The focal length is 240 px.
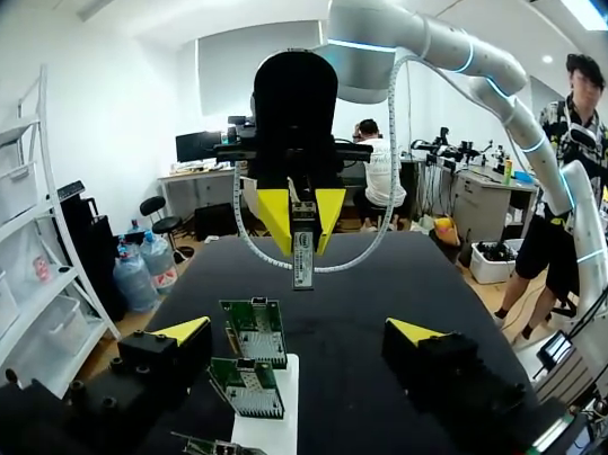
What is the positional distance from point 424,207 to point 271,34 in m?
2.818

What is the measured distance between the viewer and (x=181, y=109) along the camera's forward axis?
2.608 meters

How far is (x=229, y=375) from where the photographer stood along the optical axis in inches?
6.57

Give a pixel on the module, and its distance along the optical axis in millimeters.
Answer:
(302, 257), 148 millimeters

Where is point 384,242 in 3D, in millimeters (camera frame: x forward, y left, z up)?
(639, -225, -42)

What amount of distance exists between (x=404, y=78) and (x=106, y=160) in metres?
3.359

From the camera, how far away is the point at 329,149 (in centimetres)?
19.9

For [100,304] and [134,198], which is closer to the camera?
[100,304]

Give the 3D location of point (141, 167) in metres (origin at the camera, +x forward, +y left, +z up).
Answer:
(1.998, 1.683, 0.646)

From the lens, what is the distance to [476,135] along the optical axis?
2356 mm

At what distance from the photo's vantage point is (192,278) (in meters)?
0.520

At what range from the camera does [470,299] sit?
393 mm

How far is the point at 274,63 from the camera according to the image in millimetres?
155

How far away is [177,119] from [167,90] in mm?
458

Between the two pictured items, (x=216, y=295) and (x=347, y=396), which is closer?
(x=347, y=396)

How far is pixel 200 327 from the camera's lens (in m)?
0.091

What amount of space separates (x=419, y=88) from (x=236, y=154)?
10.335ft

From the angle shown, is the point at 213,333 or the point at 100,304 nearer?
the point at 213,333
